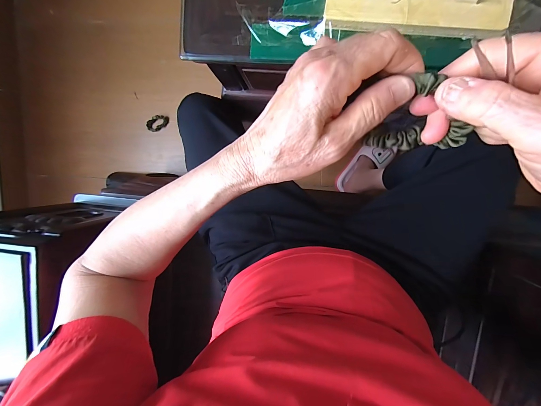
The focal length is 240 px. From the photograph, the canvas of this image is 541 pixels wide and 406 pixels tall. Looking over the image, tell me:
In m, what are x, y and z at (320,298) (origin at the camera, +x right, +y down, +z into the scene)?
(0.060, 0.114, 0.290)

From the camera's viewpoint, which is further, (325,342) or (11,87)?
(11,87)

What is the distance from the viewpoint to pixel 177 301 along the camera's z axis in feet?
1.937

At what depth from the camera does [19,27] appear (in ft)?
2.898

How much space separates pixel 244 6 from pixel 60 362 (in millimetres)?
383

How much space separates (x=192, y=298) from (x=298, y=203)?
1.283 ft

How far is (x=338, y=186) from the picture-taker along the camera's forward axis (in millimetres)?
864

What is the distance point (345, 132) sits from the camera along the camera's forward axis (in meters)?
0.152

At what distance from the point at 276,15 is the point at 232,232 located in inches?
11.98

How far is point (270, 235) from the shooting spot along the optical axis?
0.406 metres

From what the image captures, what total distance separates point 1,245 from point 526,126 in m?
0.494

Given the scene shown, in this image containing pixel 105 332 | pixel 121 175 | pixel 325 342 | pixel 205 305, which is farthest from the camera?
pixel 121 175

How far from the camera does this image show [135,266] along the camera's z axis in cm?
22.7

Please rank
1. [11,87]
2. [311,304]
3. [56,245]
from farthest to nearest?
[11,87] → [56,245] → [311,304]

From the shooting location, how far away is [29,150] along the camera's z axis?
991mm

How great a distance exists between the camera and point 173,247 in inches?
9.47

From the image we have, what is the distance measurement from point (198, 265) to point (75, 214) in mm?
275

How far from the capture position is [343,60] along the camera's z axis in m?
0.134

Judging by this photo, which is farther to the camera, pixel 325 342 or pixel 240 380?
pixel 325 342

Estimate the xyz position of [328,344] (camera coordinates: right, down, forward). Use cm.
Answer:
(5.1, 12.5, 21.5)

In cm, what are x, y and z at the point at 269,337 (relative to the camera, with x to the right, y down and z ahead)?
(-0.1, 11.8, 21.5)

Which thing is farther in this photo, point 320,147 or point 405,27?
point 405,27

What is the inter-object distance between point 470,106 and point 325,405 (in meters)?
0.200
